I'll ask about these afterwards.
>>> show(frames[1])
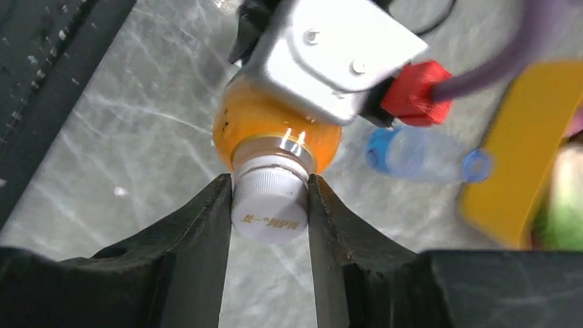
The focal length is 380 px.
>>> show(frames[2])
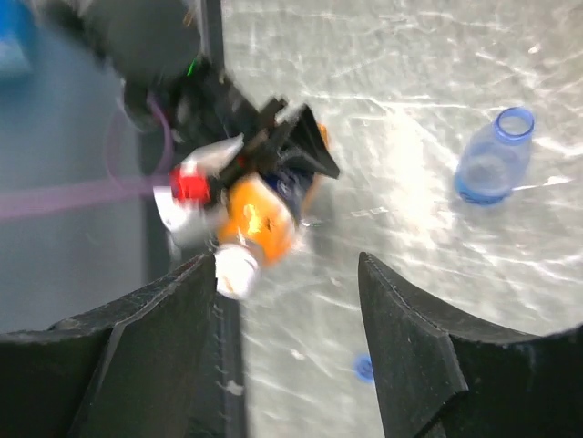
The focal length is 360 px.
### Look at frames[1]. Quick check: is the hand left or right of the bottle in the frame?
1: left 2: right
1: left

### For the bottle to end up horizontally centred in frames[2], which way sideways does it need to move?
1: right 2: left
2: left

